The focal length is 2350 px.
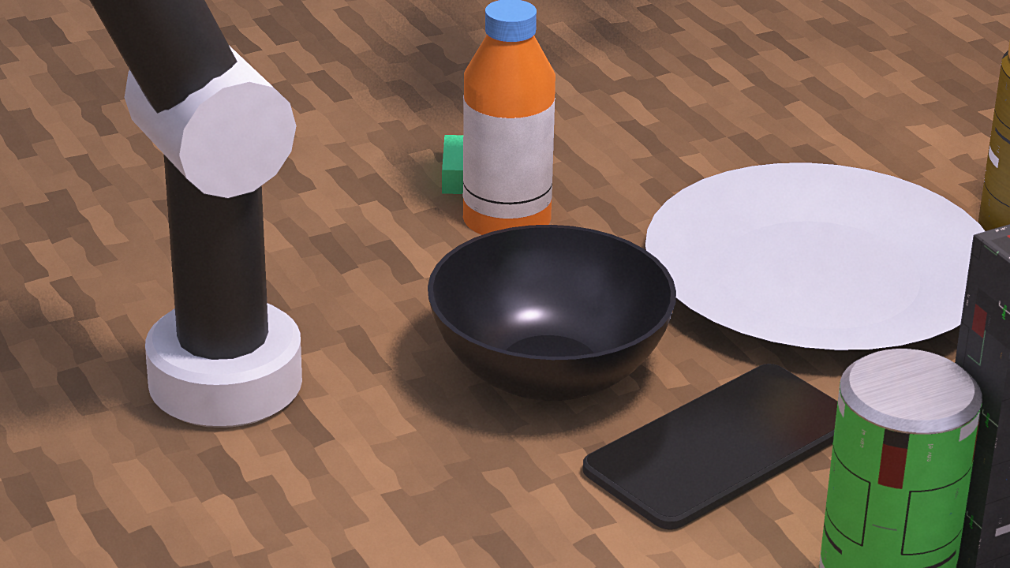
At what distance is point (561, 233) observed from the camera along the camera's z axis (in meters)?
1.344

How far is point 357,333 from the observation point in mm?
1343

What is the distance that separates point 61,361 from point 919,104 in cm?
61.6

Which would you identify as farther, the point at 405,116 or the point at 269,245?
the point at 405,116

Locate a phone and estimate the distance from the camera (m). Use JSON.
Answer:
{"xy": [715, 446], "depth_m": 1.243}

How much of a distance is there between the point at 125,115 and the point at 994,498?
2.236 ft

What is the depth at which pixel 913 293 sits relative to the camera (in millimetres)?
1380

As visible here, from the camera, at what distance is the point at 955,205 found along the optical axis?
56.48 inches

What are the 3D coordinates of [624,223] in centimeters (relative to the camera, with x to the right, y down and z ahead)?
(7.4, -3.7, 144.9)

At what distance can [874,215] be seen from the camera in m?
1.445

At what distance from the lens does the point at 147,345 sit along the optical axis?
1.272 m

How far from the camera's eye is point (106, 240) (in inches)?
56.04

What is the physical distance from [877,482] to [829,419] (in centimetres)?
17.5

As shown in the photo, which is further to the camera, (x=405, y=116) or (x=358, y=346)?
(x=405, y=116)

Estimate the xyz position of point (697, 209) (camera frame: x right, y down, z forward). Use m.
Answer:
(0.117, -0.046, 1.436)

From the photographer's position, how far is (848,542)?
1.120 meters

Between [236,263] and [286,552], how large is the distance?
15.7 cm

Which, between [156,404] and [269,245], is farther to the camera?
[269,245]

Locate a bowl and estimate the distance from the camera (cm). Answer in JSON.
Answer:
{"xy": [551, 308], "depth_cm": 134.7}
